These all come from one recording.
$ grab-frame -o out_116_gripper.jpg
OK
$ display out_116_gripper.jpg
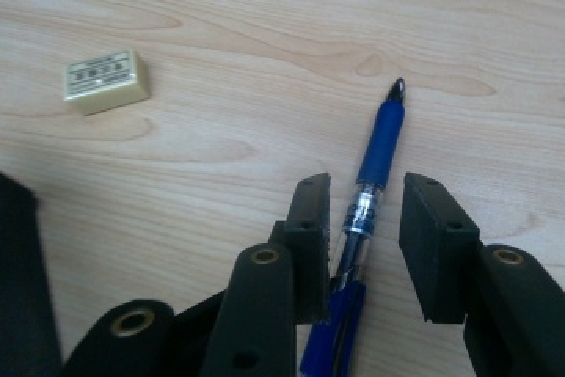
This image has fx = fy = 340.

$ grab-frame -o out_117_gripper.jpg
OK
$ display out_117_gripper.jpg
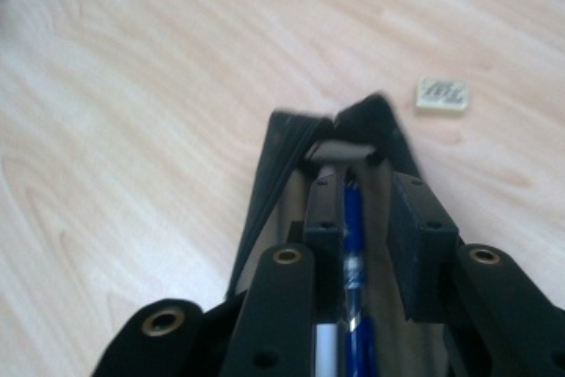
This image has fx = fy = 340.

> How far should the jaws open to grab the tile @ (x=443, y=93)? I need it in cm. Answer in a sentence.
From the image, the width of the tile @ (x=443, y=93) is estimated at 2.3 cm.
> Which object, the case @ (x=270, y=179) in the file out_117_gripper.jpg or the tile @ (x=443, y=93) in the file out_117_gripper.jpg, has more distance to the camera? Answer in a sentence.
Of the case @ (x=270, y=179) in the file out_117_gripper.jpg and the tile @ (x=443, y=93) in the file out_117_gripper.jpg, the more distant from the viewpoint is the tile.
